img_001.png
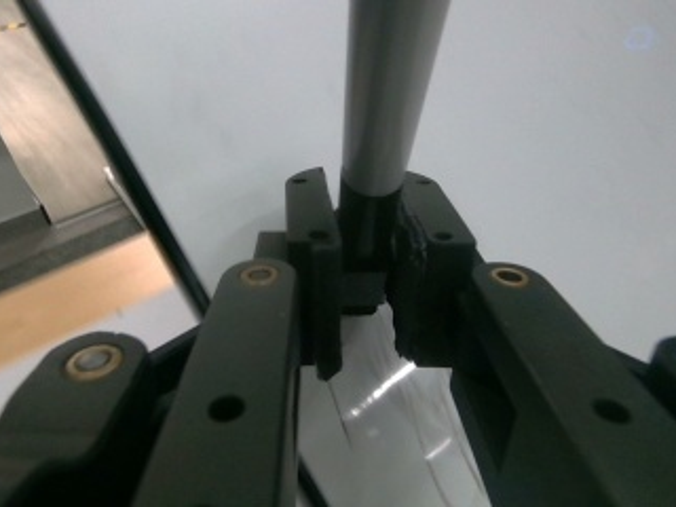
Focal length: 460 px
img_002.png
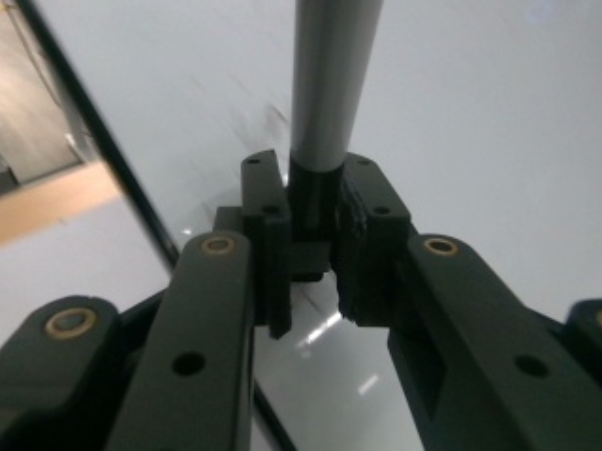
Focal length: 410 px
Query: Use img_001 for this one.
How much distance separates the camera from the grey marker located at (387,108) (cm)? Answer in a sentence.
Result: Looking through the camera, the grey marker located at (387,108) is about 7.5 centimeters away.
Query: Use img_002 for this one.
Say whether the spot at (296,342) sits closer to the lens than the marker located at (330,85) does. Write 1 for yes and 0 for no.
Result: 0
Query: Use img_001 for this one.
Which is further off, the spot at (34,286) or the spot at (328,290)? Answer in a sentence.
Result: Of the spot at (34,286) and the spot at (328,290), the one sitting further away is the spot at (34,286).
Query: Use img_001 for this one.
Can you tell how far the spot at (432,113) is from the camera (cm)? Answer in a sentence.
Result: The z-distance from the camera to the spot at (432,113) is 14.2 centimeters.
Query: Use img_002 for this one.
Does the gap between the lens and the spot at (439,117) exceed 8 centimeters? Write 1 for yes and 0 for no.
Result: 1
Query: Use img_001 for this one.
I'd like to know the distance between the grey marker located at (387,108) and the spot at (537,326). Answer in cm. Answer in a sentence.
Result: Measured point to point, the grey marker located at (387,108) and the spot at (537,326) are 4.1 centimeters apart.
